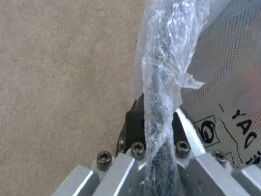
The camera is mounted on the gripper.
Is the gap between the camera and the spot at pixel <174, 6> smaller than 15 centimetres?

Yep

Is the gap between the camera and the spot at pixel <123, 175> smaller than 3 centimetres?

Nope

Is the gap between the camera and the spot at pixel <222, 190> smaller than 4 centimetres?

Nope

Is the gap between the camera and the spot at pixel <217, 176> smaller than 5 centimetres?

Nope

